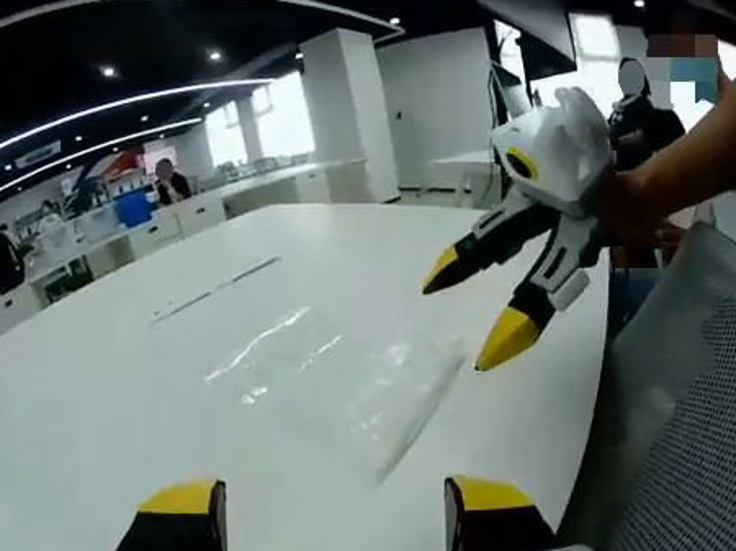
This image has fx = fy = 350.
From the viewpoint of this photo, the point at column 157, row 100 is 4.610 m away.
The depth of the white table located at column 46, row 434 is 0.240 m.
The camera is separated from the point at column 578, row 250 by 0.210 m.
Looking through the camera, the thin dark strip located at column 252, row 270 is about 0.632 m away.
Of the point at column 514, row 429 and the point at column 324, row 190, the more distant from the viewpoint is the point at column 324, row 190.
